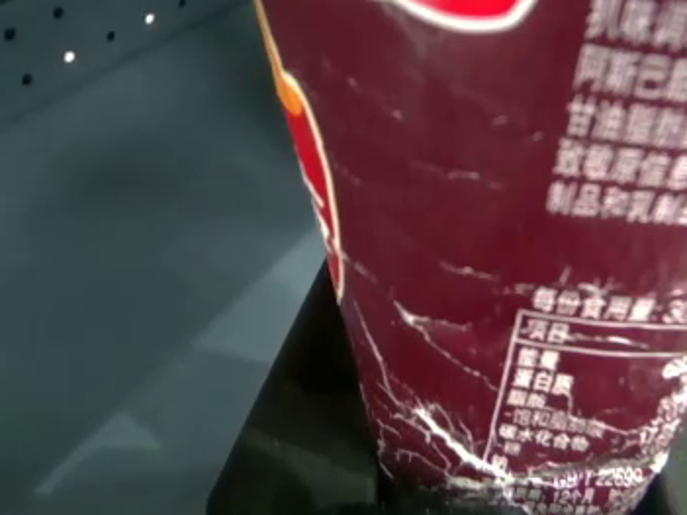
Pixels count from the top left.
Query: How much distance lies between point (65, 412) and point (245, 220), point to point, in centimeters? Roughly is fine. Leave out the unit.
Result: 11
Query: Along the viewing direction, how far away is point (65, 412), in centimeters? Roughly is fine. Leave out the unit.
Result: 24
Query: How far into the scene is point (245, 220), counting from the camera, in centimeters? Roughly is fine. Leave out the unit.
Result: 30
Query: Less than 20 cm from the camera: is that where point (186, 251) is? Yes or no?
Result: no
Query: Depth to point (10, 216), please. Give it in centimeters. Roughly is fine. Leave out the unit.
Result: 29
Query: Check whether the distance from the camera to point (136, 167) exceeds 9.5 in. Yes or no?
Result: yes
